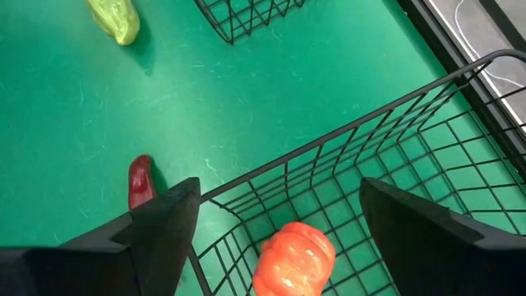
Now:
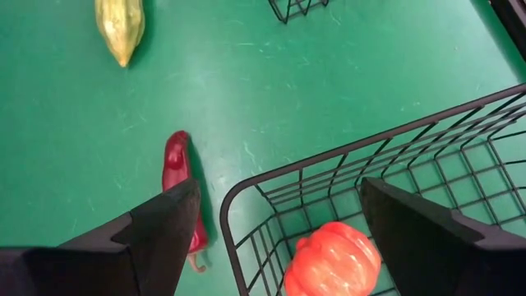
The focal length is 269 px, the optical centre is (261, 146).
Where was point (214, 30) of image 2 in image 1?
[166, 55]
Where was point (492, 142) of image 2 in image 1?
[422, 133]
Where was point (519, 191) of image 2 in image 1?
[447, 172]
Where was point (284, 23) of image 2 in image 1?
[231, 44]
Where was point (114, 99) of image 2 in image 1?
[72, 131]
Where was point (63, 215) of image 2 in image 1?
hidden
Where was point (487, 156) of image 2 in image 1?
[419, 146]
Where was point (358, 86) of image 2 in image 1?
[304, 96]
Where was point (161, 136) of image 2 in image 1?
[124, 163]
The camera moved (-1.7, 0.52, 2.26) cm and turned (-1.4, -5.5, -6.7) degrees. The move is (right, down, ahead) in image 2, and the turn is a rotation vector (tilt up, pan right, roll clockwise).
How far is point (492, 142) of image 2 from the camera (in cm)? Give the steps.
In image 1: (422, 133)
Lens distortion: small
Without the rotation = (422, 133) rotated by (1.4, 5.5, 6.7) degrees = (460, 147)
Shift in x = 460 - 492 = -32 px
Pixels from centre = 460 - 261 = 199 px
Depth = (focal length · move right - pixels from centre · move ahead) / shift = (269 · (-1.7) - 199 · 2.26) / (-32) = (-457.3 - 449.74) / (-32) = -907.04 / (-32) = 28.3 cm
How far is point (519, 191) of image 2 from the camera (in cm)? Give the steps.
In image 1: (447, 172)
Lens distortion: small
Without the rotation = (447, 172) rotated by (1.4, 5.5, 6.7) degrees = (483, 192)
Shift in x = 483 - 519 = -36 px
Pixels from centre = 483 - 261 = 222 px
Depth = (focal length · move right - pixels from centre · move ahead) / shift = (269 · (-1.7) - 222 · 2.26) / (-36) = (-457.3 - 501.72) / (-36) = -959.02 / (-36) = 26.6 cm
